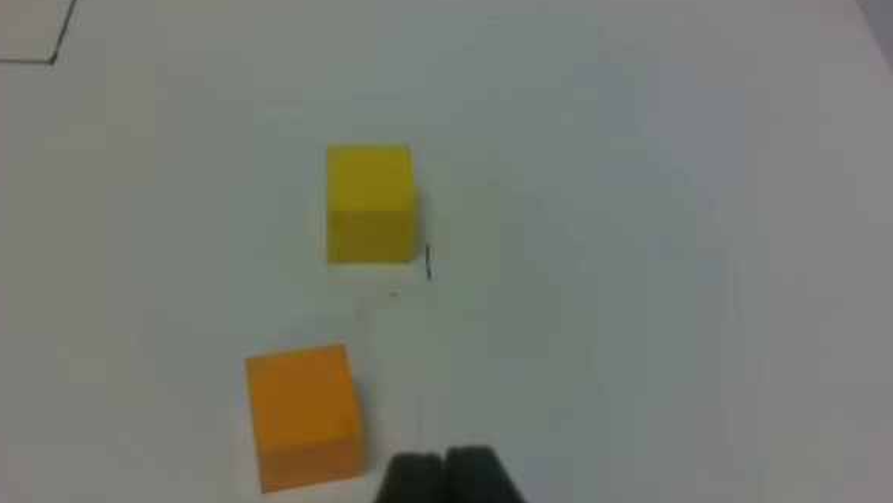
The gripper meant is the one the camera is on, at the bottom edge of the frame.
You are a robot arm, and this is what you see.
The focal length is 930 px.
**Question:** Where along the depth axis is the yellow cube @ (372, 213), counting from the camera?
1: 26 inches 2: 17 inches
**Answer:** 2

